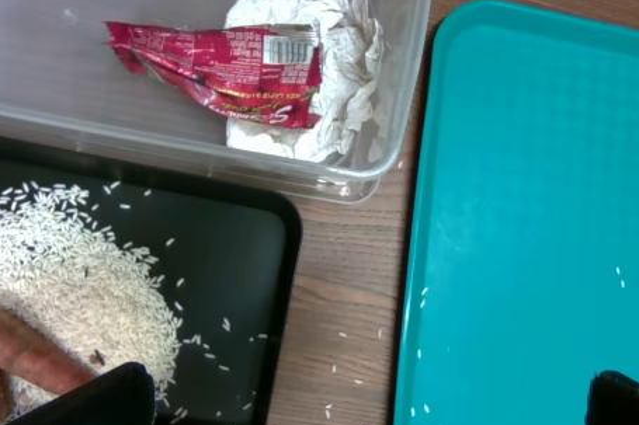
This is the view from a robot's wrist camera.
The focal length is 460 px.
- does the tool need to go right to center on the carrot-like stick near (13, 345)
- No
- The red wrapper near (225, 65): how do the jaws need to move on all three axes to get there in centimetres?
- Left 9.0cm, up 3.9cm and forward 22.3cm
- how far do the fingers have to go forward to get to the black tray near (245, 254)
I need it in centimetres.
- Roughly 20.7cm
- So is the black tray near (245, 254) left of the fingers, or right of them?
- Left
- Measured only along the gripper's pointing direction, how far away from the fingertips is the carrot-like stick near (13, 345) in centimetres?
- Roughly 14.4cm
